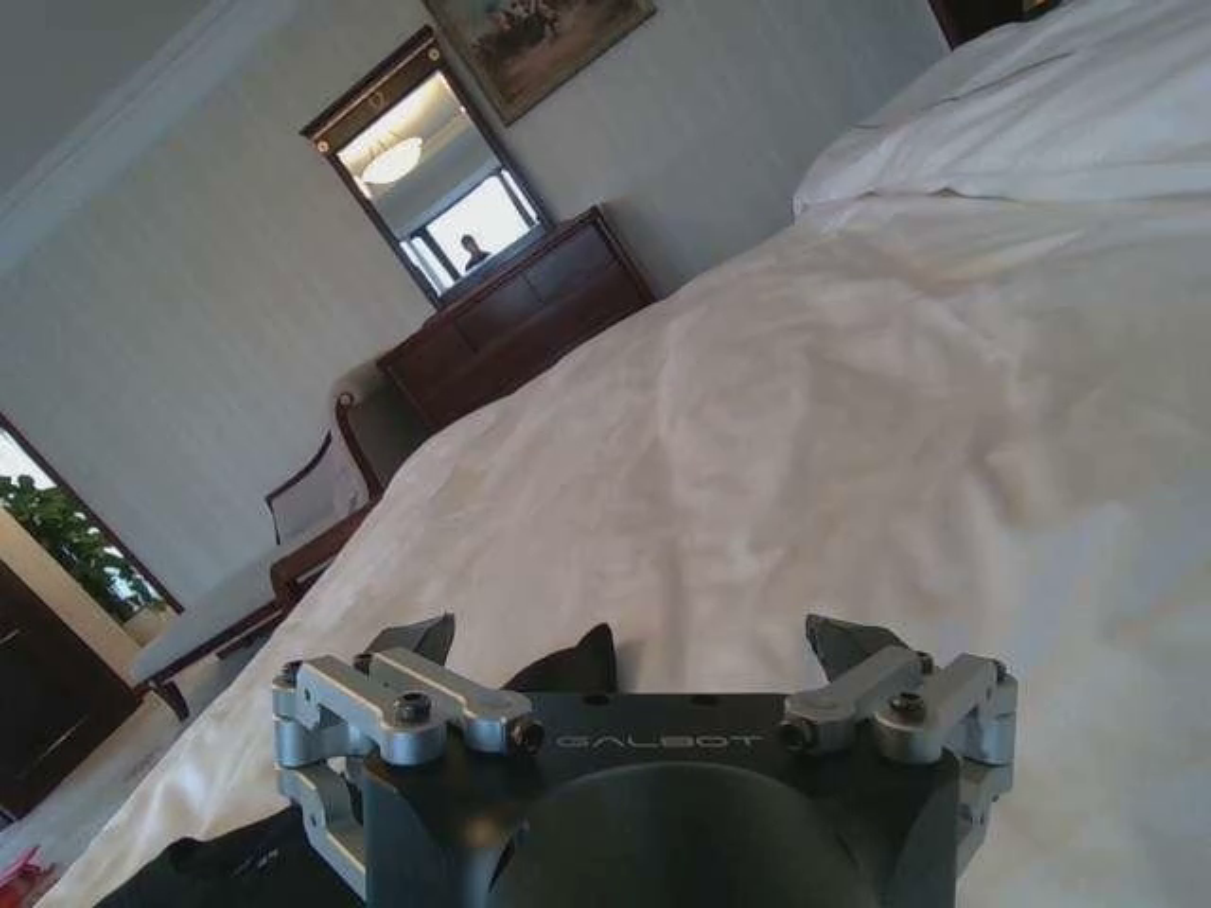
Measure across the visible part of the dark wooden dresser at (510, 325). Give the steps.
Physical span ≈ 113.0 cm
Edge pixels: (406, 393), (626, 251)
Apparent span = √((626 − 406)² + (393 − 251)²) = 262 px
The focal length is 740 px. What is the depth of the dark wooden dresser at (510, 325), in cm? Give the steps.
Depth = focal length × physical span ÷ apparent span = 740 × 113.0 ÷ 262 = 319.2 cm
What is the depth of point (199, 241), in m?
3.56
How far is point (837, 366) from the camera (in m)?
0.60
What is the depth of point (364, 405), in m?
3.15
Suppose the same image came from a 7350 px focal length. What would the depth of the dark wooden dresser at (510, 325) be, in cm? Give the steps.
Depth = focal length × physical span ÷ apparent span = 7350 × 113.0 ÷ 262 = 3170.0 cm
